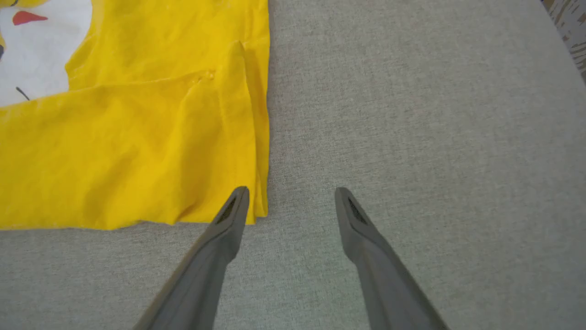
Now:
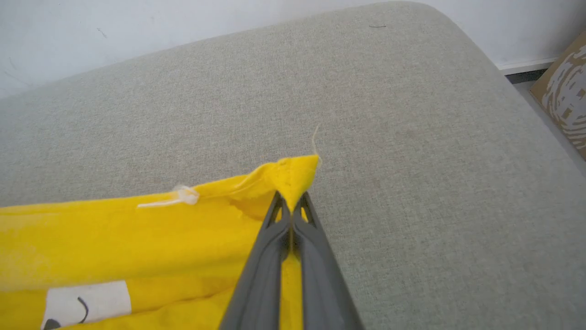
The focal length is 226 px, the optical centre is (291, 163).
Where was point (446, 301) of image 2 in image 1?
[424, 168]
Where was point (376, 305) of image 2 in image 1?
[351, 172]
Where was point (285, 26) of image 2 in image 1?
out of view
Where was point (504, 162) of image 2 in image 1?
[502, 38]
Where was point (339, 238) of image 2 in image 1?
[315, 106]
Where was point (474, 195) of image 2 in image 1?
[467, 67]
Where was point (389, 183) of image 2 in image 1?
[376, 50]
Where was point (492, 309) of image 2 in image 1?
[471, 178]
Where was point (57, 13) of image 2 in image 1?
out of view
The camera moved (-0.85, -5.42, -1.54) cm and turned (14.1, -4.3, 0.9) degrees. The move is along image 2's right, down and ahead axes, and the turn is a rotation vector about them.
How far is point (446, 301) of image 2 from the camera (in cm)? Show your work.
Same point in image 1: (424, 168)
Lens distortion: small
Corrected for the turn = (424, 168) rotated by (-14.1, 4.3, -0.9) degrees = (454, 224)
Shift in y = 224 - 301 = -77 px
Pixels from centre = 224 - 163 = 61 px
Depth = (focal length × move down - pixels from centre × move ahead) / shift = (226 × (-5.42) - 61 × (-1.54)) / (-77) = (-1224.92 - (-93.94)) / (-77) = -1130.98 / (-77) = 14.7 cm
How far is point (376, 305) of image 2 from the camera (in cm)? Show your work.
Same point in image 1: (351, 172)
Lens distortion: small
Corrected for the turn = (351, 172) rotated by (-14.1, 4.3, -0.9) degrees = (373, 229)
Shift in y = 229 - 305 = -76 px
Pixels from centre = 229 - 163 = 66 px
Depth = (focal length × move down - pixels from centre × move ahead) / shift = (226 × (-5.42) - 66 × (-1.54)) / (-76) = (-1224.92 - (-101.64)) / (-76) = -1123.28 / (-76) = 14.8 cm
